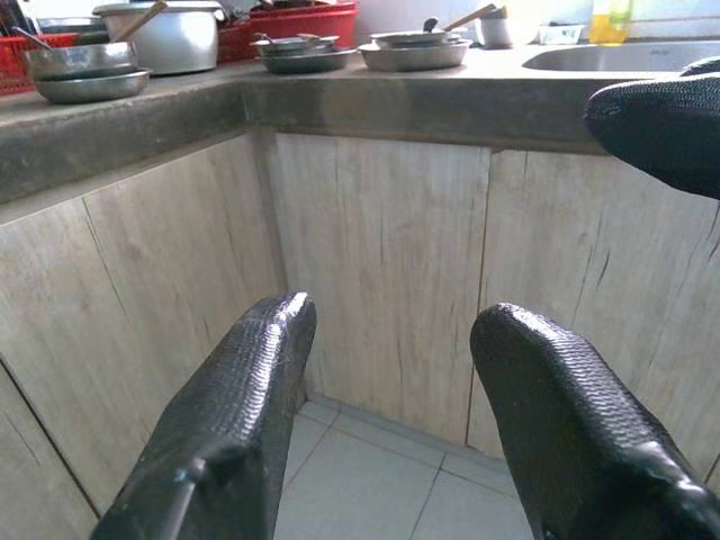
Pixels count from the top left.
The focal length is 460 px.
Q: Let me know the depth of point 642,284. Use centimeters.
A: 63.4 cm.
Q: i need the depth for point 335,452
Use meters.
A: 1.014 m.
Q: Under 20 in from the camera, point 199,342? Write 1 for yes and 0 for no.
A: 0
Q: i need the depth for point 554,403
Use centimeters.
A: 6.9 cm.
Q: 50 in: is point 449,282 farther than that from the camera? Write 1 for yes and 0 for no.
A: 0
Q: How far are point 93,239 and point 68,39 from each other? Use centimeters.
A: 47.4 cm.
